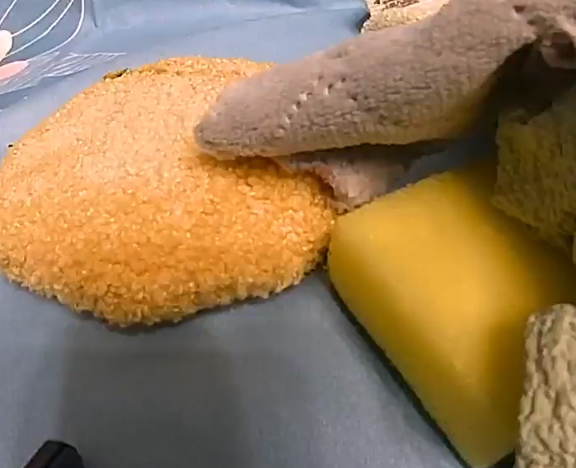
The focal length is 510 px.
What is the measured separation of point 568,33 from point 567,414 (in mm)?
62

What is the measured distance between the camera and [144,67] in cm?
19.1

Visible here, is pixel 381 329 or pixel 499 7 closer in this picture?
pixel 499 7

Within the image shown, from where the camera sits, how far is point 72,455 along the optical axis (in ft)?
0.30

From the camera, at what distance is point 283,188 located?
0.424ft

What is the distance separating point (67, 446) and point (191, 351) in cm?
4.1

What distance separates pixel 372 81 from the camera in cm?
9.2

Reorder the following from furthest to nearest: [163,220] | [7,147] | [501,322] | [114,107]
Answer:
[7,147]
[114,107]
[163,220]
[501,322]

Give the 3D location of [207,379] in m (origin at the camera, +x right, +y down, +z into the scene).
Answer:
(-0.020, 0.035, 0.119)

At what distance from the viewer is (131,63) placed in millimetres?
238

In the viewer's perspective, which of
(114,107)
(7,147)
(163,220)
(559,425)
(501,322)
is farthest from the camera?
(7,147)

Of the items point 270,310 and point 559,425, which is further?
point 270,310

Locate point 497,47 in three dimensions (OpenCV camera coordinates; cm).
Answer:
(3.4, -3.2, 7.7)

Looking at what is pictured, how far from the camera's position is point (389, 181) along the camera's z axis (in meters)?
0.13

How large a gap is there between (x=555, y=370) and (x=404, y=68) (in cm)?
5.8

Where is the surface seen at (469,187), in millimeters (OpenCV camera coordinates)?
(43, -12, 117)

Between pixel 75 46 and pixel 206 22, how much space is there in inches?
3.46

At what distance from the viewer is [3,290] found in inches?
5.50

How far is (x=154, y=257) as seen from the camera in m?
0.12

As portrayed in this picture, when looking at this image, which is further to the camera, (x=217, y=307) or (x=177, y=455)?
(x=217, y=307)

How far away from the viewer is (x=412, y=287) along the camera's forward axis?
0.10 metres

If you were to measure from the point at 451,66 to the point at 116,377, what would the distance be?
4.05 inches
